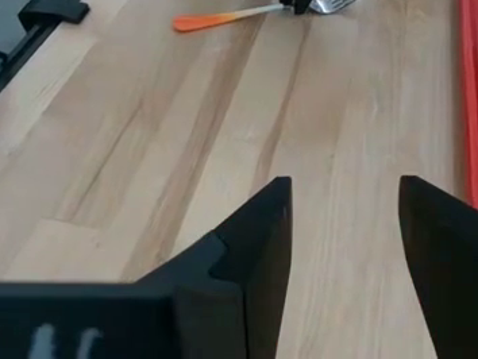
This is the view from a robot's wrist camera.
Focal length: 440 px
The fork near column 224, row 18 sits 0.347 m from the gripper's fingertips.
